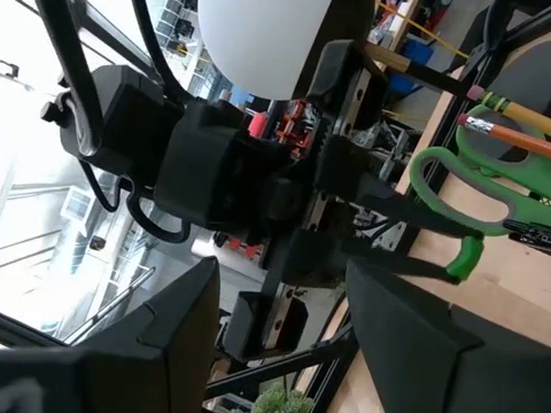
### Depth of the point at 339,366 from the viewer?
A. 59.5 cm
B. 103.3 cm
A

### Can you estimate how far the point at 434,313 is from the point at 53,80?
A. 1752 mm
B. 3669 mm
B

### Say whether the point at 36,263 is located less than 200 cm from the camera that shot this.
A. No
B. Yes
A

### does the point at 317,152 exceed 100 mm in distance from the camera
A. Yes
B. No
A

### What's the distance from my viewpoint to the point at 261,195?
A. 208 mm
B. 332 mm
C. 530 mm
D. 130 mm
A

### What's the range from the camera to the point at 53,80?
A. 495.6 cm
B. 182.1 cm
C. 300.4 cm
C

